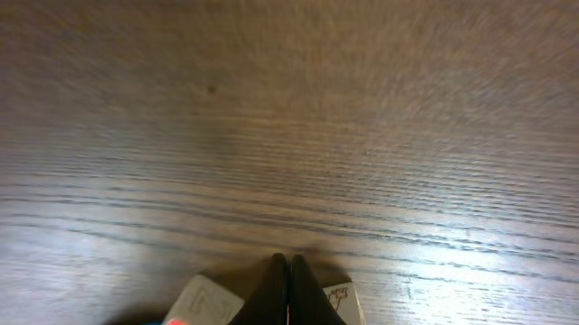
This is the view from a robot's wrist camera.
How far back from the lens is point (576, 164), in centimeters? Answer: ~12.9 centimeters.
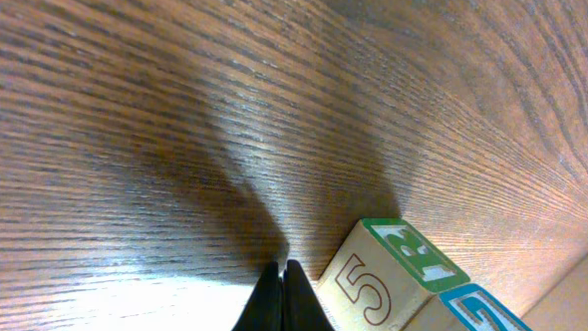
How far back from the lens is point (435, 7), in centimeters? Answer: ~7.2 centimeters.
